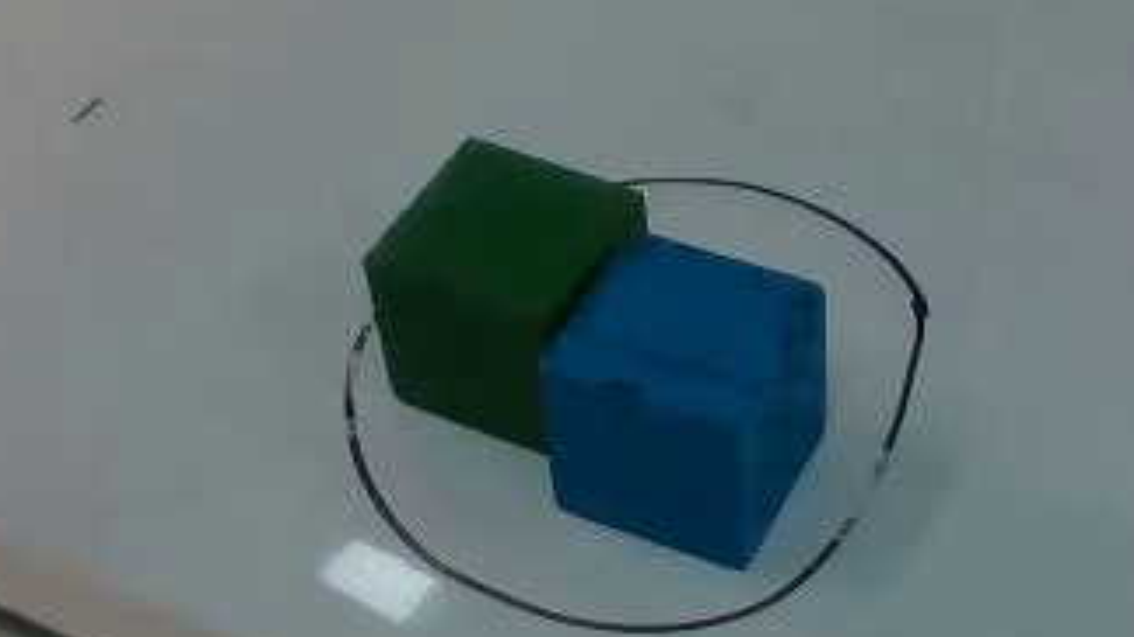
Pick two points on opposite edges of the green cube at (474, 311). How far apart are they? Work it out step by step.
Physical size ≈ 6.6 cm
Opposite edges: (428, 412), (544, 161)
Size in the image = √((544 - 428)² + (412 - 161)²) = 277 px
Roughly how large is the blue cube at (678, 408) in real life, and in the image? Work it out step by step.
Physical size ≈ 6.7 cm
Opposite edges: (635, 535), (729, 260)
Size in the image = √((729 - 635)² + (535 - 260)²) = 291 px
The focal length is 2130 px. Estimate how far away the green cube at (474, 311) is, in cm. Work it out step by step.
Depth = focal length × physical size / size in the image = 2130 × 6.6 / 277 = 50.8 cm
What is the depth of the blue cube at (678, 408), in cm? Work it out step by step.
Depth = focal length × physical size / size in the image = 2130 × 6.7 / 291 = 49.0 cm
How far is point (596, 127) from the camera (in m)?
0.602
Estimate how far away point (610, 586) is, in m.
0.491
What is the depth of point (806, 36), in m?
0.626
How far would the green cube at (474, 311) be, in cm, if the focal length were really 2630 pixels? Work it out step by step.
Depth = focal length × physical size / size in the image = 2630 × 6.6 / 277 = 62.7 cm
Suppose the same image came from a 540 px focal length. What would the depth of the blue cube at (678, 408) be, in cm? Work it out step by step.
Depth = focal length × physical size / size in the image = 540 × 6.7 / 291 = 12.4 cm
